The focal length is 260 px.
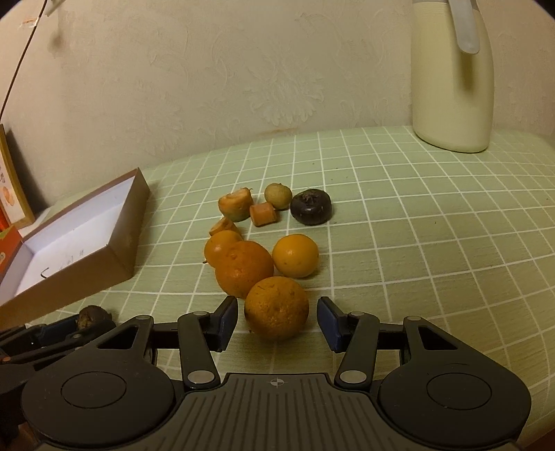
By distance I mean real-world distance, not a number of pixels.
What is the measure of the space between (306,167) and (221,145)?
0.730ft

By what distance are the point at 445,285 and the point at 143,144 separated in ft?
1.842

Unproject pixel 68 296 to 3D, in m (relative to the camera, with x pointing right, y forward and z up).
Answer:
(-0.241, 0.224, -0.066)

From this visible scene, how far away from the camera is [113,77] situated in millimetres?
366

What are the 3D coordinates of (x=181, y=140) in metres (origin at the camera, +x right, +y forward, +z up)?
(-0.191, 0.466, 0.196)

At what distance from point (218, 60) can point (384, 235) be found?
1.269 feet

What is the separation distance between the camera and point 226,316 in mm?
109

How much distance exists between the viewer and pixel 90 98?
0.390 metres

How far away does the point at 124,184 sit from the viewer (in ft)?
1.215

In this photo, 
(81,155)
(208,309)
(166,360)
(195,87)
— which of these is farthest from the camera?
(81,155)

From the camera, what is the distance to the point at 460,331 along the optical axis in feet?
0.429

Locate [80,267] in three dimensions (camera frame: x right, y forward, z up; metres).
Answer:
(-0.202, 0.210, -0.030)

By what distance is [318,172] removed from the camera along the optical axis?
31.0 cm

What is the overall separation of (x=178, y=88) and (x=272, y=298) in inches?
17.07

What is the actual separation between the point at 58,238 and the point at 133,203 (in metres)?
0.246

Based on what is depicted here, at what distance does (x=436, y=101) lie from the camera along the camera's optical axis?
0.866ft

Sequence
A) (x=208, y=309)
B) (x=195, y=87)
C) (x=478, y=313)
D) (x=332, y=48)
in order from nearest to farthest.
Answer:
(x=478, y=313) → (x=208, y=309) → (x=332, y=48) → (x=195, y=87)

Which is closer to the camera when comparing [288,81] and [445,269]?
[445,269]

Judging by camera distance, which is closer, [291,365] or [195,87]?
[291,365]

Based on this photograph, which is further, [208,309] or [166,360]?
[208,309]

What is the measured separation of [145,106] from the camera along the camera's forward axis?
0.416 meters

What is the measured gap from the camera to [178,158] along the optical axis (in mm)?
494

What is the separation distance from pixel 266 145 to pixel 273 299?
1.057ft
